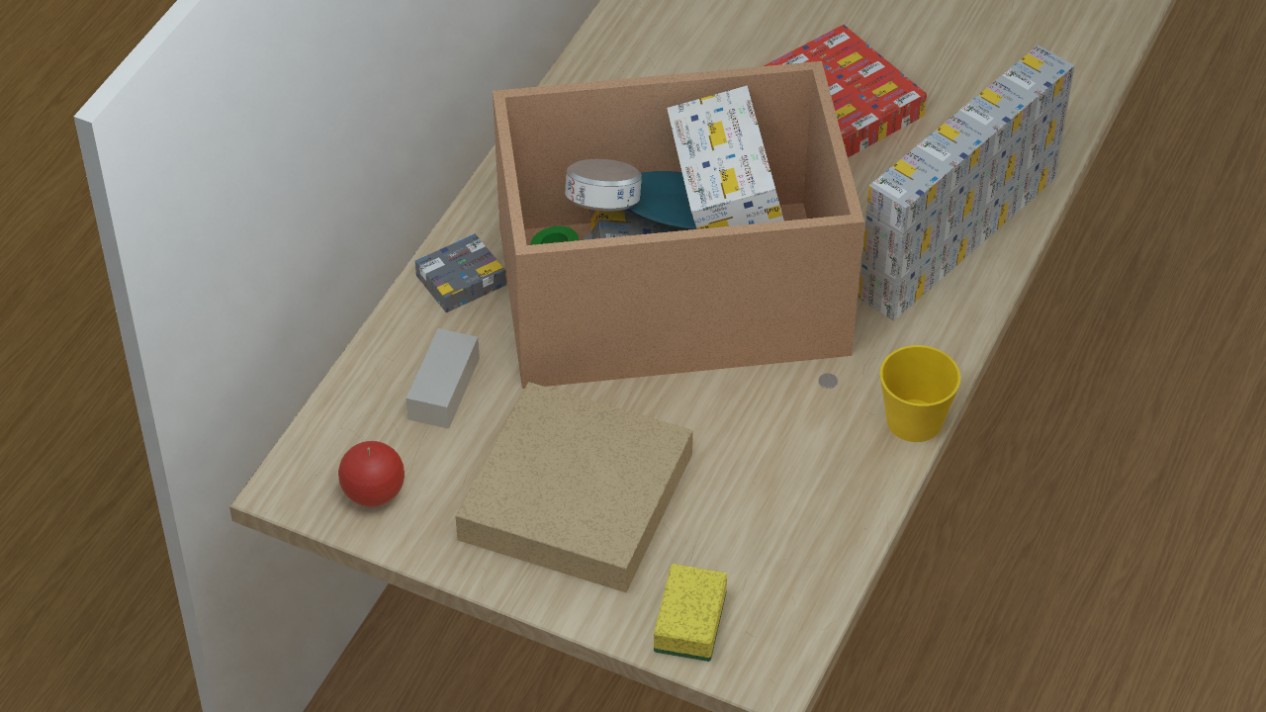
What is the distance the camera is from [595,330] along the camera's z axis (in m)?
2.944

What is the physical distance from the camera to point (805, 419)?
2972 mm

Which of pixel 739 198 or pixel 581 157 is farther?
pixel 581 157

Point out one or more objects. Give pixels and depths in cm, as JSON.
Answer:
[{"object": "box", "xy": [460, 273], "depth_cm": 308.2}]

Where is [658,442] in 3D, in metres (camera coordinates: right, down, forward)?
(0.028, 0.095, 2.893)

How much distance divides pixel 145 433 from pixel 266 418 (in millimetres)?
260

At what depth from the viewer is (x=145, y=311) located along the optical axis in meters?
2.716

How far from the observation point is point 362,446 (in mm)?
2863

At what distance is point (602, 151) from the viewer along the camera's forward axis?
308.4 centimetres

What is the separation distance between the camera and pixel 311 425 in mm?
2966

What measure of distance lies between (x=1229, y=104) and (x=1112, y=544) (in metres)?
0.941

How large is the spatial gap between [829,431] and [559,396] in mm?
305

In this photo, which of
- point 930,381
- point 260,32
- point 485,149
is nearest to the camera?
point 260,32

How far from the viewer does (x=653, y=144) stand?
10.127 ft

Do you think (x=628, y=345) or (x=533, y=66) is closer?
(x=628, y=345)

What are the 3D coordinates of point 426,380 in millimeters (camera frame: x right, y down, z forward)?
(-231, 27, 2960)

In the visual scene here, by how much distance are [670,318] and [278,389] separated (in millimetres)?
483

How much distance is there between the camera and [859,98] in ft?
10.703
